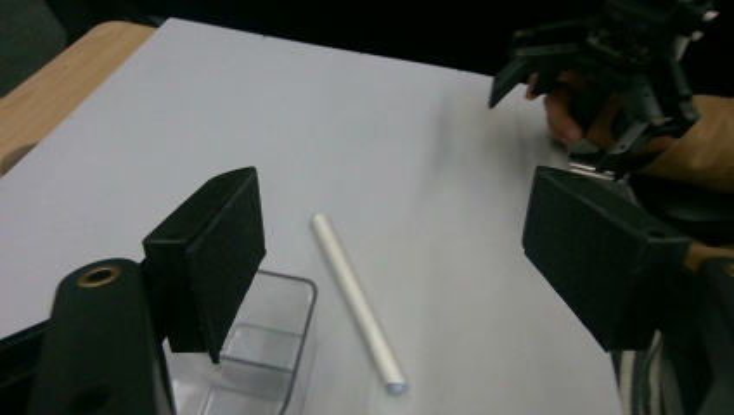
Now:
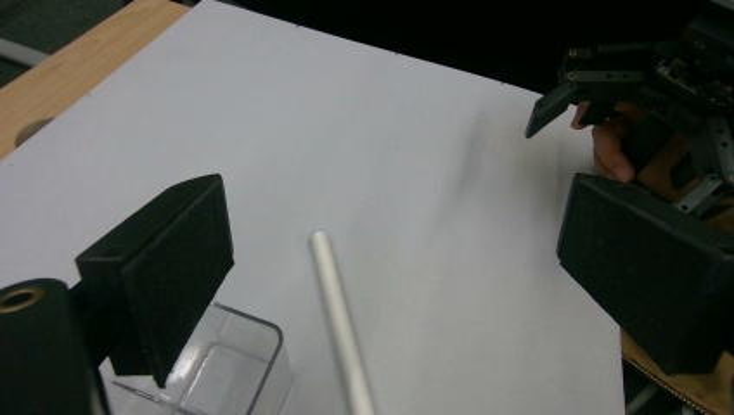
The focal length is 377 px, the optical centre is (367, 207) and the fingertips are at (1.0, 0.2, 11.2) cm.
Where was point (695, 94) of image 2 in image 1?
[619, 57]
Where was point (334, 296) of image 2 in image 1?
[343, 268]
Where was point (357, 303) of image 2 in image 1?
[363, 273]
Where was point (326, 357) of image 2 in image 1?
[344, 322]
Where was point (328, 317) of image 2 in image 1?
[339, 289]
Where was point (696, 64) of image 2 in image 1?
[617, 33]
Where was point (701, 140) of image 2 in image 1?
[630, 95]
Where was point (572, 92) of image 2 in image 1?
[522, 66]
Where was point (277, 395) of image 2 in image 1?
[308, 358]
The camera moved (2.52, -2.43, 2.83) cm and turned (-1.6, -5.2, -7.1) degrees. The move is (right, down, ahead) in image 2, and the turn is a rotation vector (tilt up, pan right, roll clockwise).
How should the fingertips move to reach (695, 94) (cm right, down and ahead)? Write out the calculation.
In image 1: (619, 57)
Lens distortion: small
Corrected for the turn = (619, 57) rotated by (1.6, 5.2, 7.1) degrees = (694, 71)
Shift in y = 71 − 94 = -23 px
Pixels from centre = 71 − 207 = -136 px
Depth = (focal length × move down − pixels from centre × move ahead) / shift = (377 × (-2.43) − (-136) × 2.83) / (-23) = (-916.11 − (-384.88)) / (-23) = -531.23 / (-23) = 23.1 cm
Right of the camera ≈ 20.3 cm
Down from the camera ≈ -7.0 cm
From the fingertips = (right, down, depth) − fingertips = (20.3, -7.0, 23.1) − (1.0, 0.2, 11.2) = (19.3, -7.2, 11.9) cm
Between the fingers? no
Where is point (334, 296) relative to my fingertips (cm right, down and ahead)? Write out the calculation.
In image 1: (343, 268)
Lens distortion: small
Corrected for the turn = (343, 268) rotated by (1.6, 5.2, 7.1) degrees = (371, 256)
Shift in y = 256 − 296 = -40 px
Pixels from centre = 256 − 207 = 49 px
Depth = (focal length × move down − pixels from centre × move ahead) / shift = (377 × (-2.43) − 49 × 2.83) / (-40) = (-916.11 − 138.67) / (-40) = -1054.78 / (-40) = 26.4 cm
Right of the camera = (x − centre x) × depth / focal length = (334 − 367) × 26.4 / 377 = -2.3 cm
Down from the camera = (y − centre y) × depth / focal length = (296 − 207) × 26.4 / 377 = 6.2 cm
From the fingertips = (right, down, depth) − fingertips = (-2.3, 6.2, 26.4) − (1.0, 0.2, 11.2) = (-3.3, 6.0, 15.2) cm
Between the fingers? no
